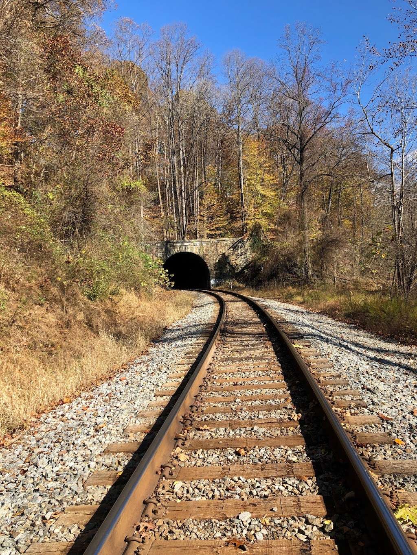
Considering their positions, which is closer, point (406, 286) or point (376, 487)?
point (376, 487)

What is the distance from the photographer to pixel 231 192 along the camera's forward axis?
122ft

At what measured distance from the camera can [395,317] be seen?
28.2ft

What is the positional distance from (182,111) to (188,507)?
35701 mm

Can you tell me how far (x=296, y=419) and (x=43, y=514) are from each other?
2.43 m

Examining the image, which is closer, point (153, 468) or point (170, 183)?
point (153, 468)

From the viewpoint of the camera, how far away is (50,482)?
2.86 meters

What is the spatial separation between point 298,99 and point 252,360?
61.6 ft

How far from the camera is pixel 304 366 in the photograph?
16.0 ft

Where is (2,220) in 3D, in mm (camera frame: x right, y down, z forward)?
(-4191, -1169, 6809)

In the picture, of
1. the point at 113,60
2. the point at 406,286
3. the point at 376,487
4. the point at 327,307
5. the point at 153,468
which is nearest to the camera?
the point at 376,487

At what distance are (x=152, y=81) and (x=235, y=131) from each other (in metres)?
9.28

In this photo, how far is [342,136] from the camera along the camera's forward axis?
52.5 ft

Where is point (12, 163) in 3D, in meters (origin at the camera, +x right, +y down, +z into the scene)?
(-5.50, -3.21, 9.37)

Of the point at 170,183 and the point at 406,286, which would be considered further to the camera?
the point at 170,183

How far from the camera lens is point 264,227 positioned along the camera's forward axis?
28.4 m

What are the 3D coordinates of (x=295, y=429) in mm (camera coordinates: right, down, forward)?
(868, 1532, 3355)

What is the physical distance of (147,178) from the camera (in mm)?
33438

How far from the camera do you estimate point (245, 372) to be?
17.1 feet

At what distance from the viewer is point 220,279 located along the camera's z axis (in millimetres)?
28328

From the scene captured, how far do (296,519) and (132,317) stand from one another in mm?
8649

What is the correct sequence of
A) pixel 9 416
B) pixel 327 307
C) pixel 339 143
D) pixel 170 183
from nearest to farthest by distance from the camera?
pixel 9 416
pixel 327 307
pixel 339 143
pixel 170 183

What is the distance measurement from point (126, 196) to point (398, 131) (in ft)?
38.3
